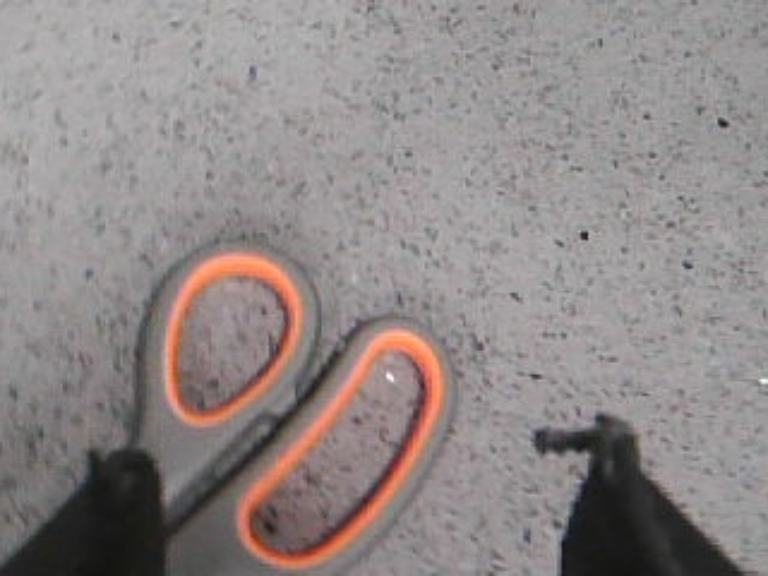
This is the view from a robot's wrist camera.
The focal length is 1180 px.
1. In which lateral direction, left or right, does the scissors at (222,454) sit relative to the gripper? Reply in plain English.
Relative to my fingers, the scissors at (222,454) is on my left.
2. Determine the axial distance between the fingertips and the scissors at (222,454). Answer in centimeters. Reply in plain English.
In the gripper's forward direction, the gap from the tips to the scissors at (222,454) measures 13.8 cm.
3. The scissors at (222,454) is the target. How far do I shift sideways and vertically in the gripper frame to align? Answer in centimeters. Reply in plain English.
The in-plane displacement from the gripper axis to the scissors at (222,454) amounts to 3.3 cm to the left and 7.8 cm down.
